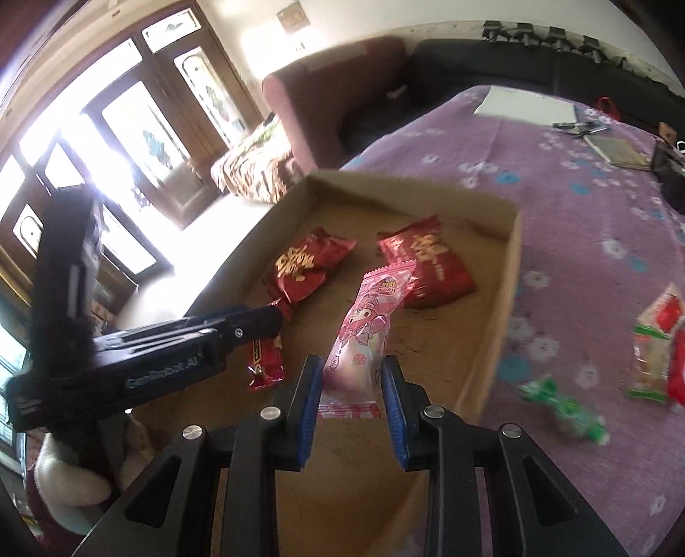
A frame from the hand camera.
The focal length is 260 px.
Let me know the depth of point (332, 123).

Close to 110.7 cm.

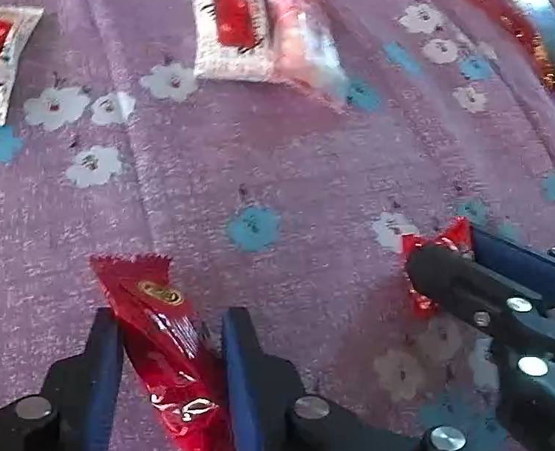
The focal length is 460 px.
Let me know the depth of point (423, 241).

Close to 17.3 cm.

